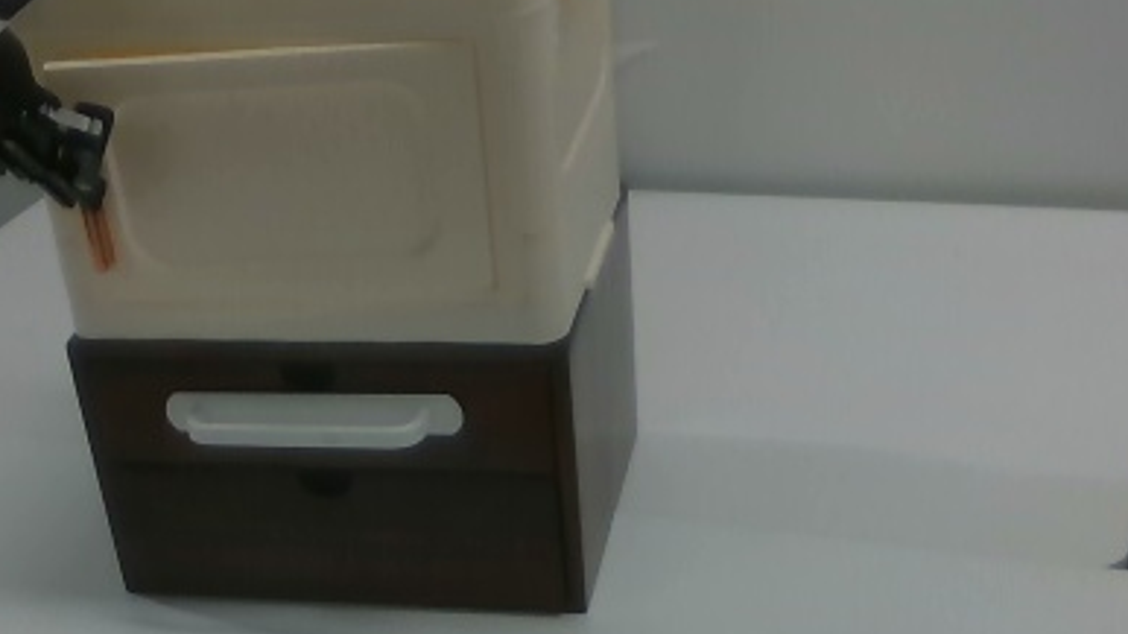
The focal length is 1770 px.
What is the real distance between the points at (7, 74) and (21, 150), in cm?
6.0
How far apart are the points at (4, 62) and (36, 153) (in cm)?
7.6
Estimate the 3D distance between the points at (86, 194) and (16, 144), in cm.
8.7
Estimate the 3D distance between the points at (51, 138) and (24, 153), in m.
0.018
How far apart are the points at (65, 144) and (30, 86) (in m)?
0.081
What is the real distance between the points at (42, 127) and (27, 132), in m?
0.015
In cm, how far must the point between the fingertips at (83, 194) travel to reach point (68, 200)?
1.0
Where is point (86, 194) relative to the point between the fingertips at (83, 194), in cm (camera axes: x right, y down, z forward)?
0.5, 0.5, -2.2
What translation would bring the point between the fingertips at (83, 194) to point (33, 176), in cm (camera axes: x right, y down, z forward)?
-2.4, -0.3, -3.6
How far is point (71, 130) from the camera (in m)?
0.996
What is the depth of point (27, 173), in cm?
106.0
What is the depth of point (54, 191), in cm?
108.6
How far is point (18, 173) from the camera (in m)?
1.062
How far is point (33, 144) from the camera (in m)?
1.013
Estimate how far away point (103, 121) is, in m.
0.998
